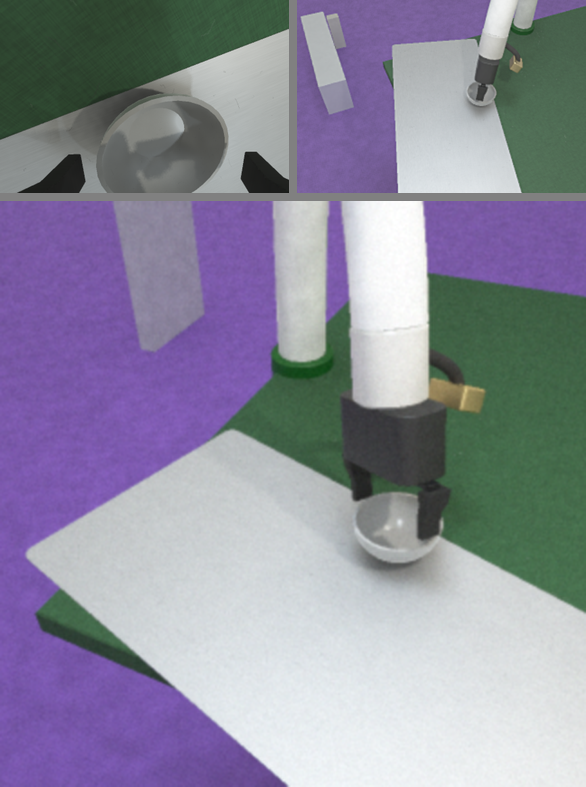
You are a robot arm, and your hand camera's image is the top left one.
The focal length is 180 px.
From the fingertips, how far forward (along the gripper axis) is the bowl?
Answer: 37mm
